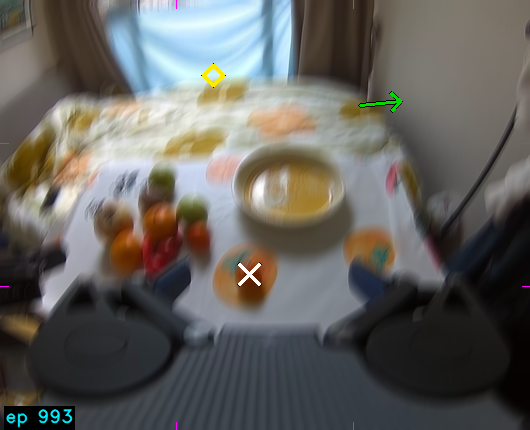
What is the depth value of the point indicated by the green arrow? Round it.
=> 109 cm
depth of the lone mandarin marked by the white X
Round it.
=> 32 cm
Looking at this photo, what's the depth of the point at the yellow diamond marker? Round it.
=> 157 cm
